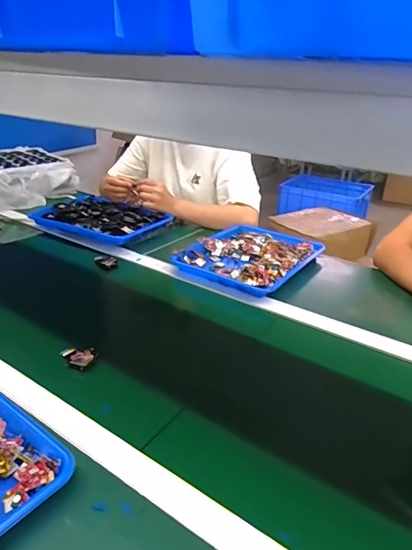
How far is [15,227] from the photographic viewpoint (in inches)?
48.63

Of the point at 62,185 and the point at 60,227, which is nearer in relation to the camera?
the point at 60,227

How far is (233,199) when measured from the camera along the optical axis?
1158mm

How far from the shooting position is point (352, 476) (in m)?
1.16

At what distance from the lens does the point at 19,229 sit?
4.090ft

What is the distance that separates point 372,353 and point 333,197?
174.0cm

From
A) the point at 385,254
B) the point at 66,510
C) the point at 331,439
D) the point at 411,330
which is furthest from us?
the point at 331,439

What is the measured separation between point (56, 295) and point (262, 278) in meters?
1.16

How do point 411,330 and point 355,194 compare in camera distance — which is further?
point 355,194

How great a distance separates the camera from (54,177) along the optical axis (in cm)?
129.5

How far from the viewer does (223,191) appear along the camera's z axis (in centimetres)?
120.2

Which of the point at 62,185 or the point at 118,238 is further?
the point at 62,185

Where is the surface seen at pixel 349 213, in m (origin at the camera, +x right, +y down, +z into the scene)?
(0.857, -0.365, 2.652)

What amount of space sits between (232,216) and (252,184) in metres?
0.11

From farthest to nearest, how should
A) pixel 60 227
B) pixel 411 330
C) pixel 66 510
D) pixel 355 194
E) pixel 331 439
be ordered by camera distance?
pixel 355 194 > pixel 331 439 > pixel 60 227 > pixel 411 330 > pixel 66 510

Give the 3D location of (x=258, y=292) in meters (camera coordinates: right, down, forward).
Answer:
(0.100, 0.034, 0.832)

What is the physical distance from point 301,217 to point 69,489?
2.30m

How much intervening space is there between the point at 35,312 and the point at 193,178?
3.204 ft

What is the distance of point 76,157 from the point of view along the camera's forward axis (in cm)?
237.8

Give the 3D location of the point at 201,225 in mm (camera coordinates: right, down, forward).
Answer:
(-15, -135, 1169)

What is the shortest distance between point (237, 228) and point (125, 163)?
0.48 meters

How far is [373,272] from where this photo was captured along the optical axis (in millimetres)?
970

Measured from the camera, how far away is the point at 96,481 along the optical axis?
1.481ft
